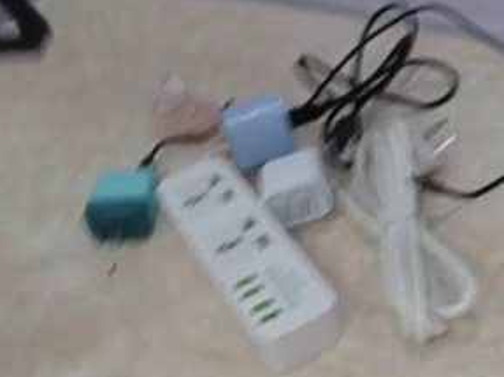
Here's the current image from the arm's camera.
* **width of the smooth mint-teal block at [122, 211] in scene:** 5 cm.
